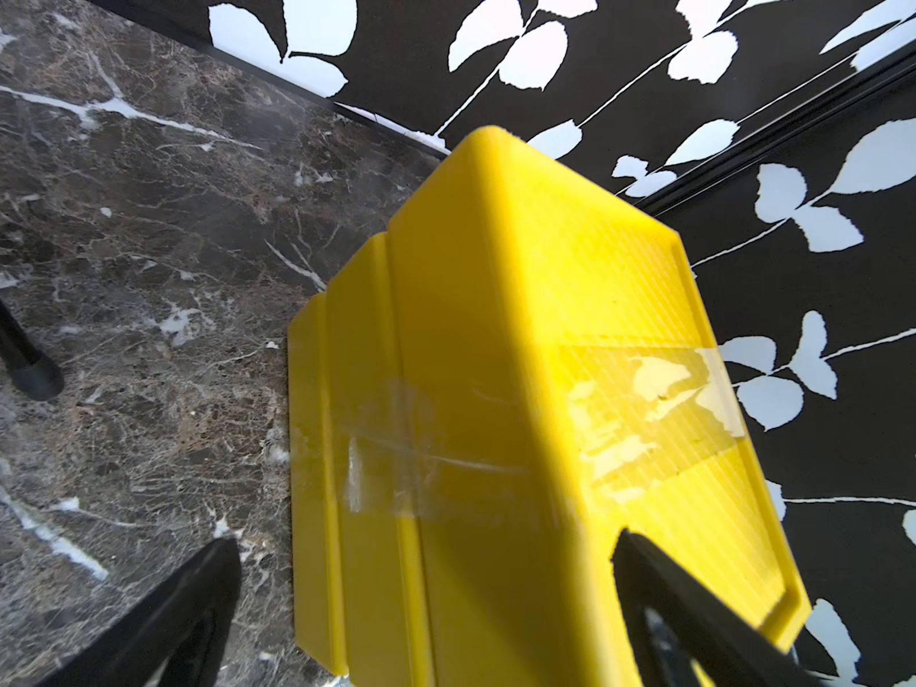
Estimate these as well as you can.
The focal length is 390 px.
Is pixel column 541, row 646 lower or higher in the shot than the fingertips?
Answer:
Pixel column 541, row 646 is lower in the shot.
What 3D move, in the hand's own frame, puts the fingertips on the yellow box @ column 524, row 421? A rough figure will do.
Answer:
For the tool tip to get to the yellow box @ column 524, row 421, move it 3 cm right, 1 cm up and 3 cm forward.
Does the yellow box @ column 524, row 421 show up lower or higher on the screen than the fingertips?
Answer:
In the image, the yellow box @ column 524, row 421 appears higher than the fingertips.
